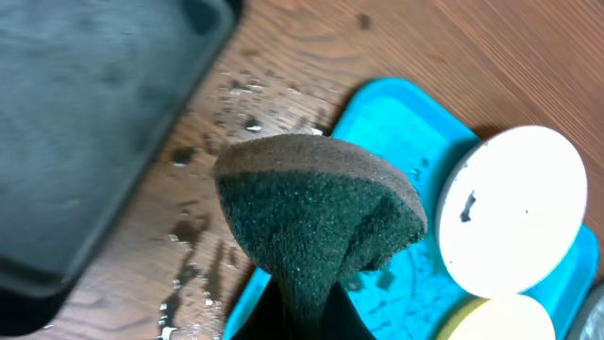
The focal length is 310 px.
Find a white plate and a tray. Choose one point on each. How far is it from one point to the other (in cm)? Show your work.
White plate: at (511, 211), depth ≈ 33.6 cm
Tray: at (394, 122), depth ≈ 29.1 cm
Difference in the image plane ≈ 16.9 cm
Depth difference = 33.6 − 29.1 = 4.5 cm
Distance = √(difference in the image plane² + depth difference²) = √(16.9² + 4.5²) = 17.5 cm
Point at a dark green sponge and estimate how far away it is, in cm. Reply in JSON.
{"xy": [322, 207], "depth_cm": 7.2}
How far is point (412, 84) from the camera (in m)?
0.277
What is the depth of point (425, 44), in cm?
29.7
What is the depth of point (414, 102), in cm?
28.7
